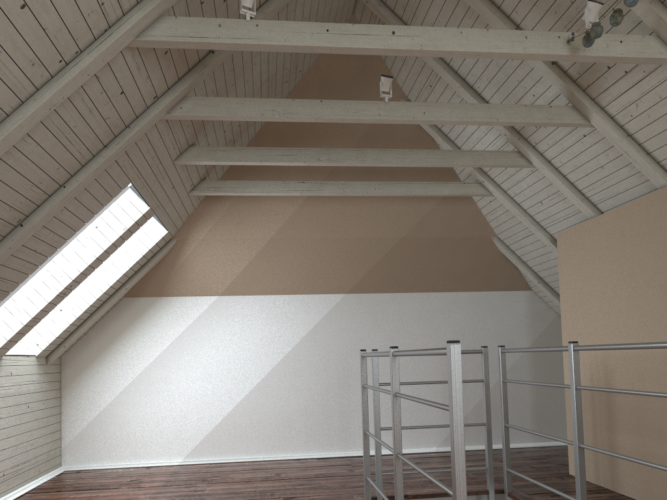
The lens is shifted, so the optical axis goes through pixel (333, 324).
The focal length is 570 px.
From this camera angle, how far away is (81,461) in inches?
170

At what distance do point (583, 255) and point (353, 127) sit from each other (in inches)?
67.6

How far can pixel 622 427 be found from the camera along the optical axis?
3077 millimetres

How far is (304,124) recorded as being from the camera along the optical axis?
3.86m

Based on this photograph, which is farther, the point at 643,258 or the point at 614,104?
the point at 643,258

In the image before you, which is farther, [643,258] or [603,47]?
[643,258]

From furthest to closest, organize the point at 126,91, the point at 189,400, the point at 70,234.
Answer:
1. the point at 189,400
2. the point at 70,234
3. the point at 126,91

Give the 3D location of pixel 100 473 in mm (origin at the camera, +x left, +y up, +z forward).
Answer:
(1679, -1076, 4130)

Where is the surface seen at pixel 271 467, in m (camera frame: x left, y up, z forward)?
(0.45, -1.04, 4.14)

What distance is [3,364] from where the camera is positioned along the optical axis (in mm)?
3382

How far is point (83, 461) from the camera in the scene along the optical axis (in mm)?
4315

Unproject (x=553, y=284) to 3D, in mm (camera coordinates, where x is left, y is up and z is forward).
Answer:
(-1712, 309, 4462)

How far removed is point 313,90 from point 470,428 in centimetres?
285

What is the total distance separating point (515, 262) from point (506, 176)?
97 centimetres

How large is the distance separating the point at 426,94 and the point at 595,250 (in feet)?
4.69

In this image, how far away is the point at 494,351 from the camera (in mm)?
4746

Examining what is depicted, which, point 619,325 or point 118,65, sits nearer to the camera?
point 118,65

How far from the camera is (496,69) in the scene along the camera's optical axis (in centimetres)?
301

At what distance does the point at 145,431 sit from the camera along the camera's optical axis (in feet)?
14.4

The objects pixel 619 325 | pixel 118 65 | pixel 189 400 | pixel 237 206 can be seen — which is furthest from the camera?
pixel 189 400

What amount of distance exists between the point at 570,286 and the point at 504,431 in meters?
1.04

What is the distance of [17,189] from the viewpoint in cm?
215

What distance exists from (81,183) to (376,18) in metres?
2.05
